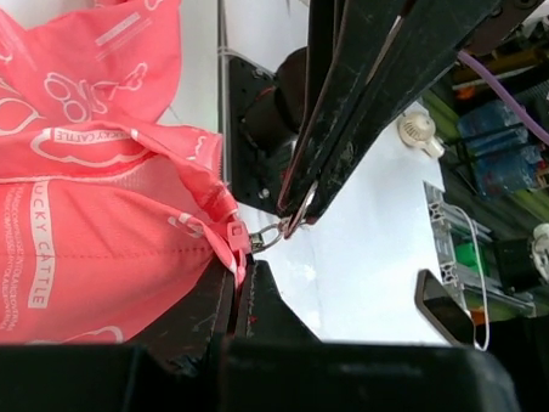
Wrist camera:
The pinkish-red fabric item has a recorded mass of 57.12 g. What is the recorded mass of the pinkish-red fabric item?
57.12 g
Could you work out the distance between pixel (x=301, y=35) and the zipper slider at (x=238, y=236) (centimeters)? Answer in JSON.
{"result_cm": 67.0}
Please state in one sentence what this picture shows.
A black robotic gripper is holding the metal pull of a zipper on a pinkish-red printed fabric item above a white surface.
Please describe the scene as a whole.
A pinkish-red fabric item with white printed drawings and lettering lies on the left, and black gripper parts reach toward its zipper. Beneath them is a white surface, with a dark phone-like object near its edge. The background on the right is cluttered with clear plastic bottles, cables and other equipment.
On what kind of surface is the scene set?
A white tabletop
